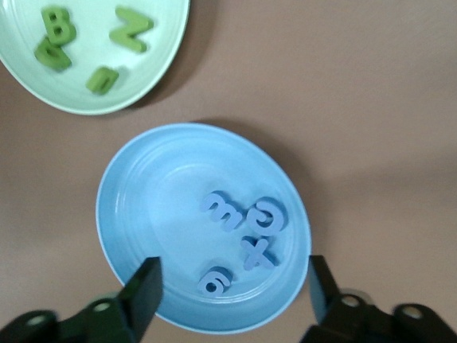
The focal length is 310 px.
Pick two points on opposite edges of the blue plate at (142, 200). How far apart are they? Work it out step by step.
Real span ≈ 18.7 cm
Edges: (118, 151), (290, 304)
Span in pixels = √((290 − 118)² + (304 − 151)²) = 230 px
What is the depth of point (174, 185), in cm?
27.9
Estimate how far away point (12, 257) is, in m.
0.36
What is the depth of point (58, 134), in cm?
30.7
